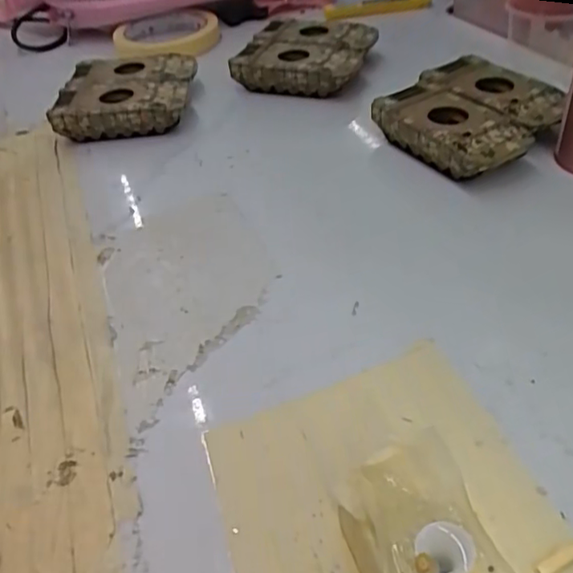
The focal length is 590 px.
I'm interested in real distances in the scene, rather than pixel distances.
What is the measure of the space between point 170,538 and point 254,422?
0.054m

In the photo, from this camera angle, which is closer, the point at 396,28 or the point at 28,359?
the point at 28,359

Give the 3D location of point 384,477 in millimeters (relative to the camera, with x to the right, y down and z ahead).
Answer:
(30, 58, 180)

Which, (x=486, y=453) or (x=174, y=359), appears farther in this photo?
(x=174, y=359)

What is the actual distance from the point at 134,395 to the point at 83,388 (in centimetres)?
2.2

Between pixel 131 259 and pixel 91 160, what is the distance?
126 millimetres

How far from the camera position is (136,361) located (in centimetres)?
26.7

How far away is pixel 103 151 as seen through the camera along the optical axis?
420mm

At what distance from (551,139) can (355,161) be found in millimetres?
125

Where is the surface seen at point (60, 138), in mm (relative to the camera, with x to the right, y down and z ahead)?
(-163, -107, 425)

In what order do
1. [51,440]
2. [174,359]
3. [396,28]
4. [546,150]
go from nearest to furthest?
[51,440]
[174,359]
[546,150]
[396,28]

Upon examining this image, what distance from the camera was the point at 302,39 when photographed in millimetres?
477

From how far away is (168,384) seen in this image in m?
0.258

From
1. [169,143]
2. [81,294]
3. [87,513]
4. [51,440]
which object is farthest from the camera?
[169,143]

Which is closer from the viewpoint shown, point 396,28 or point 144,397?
point 144,397

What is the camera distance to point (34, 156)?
1.372 feet

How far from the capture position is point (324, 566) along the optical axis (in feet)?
0.640

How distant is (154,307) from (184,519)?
0.113 meters

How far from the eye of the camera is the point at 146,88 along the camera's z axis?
0.425 meters

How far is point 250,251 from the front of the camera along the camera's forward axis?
32.1 cm

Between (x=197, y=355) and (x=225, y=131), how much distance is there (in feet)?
0.631

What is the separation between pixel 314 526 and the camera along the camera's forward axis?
0.675 feet

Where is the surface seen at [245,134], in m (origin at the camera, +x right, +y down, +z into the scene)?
(-0.028, -0.104, 0.404)
